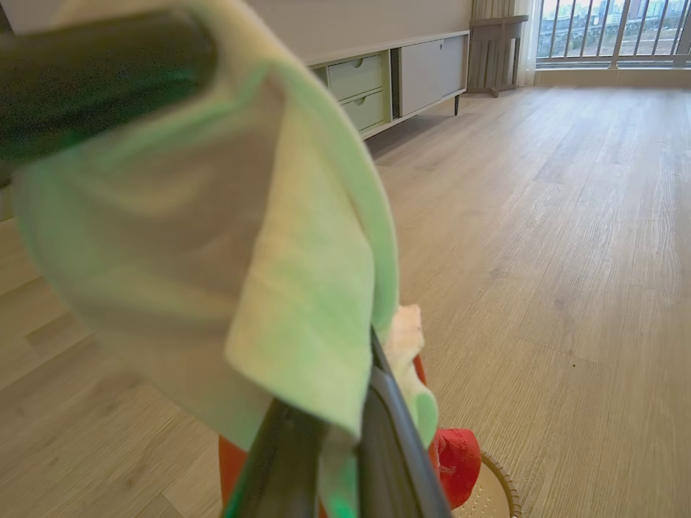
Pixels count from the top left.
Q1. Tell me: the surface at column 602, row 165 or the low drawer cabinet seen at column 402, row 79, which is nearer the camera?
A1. surface at column 602, row 165

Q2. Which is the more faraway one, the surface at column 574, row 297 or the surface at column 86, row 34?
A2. surface at column 574, row 297

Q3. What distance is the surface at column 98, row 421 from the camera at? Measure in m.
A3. 0.70

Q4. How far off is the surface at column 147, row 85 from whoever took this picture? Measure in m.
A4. 0.06

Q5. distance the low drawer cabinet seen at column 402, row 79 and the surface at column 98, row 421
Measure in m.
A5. 1.86

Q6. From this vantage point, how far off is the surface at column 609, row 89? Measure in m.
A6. 2.93

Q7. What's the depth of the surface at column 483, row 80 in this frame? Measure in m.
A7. 3.26

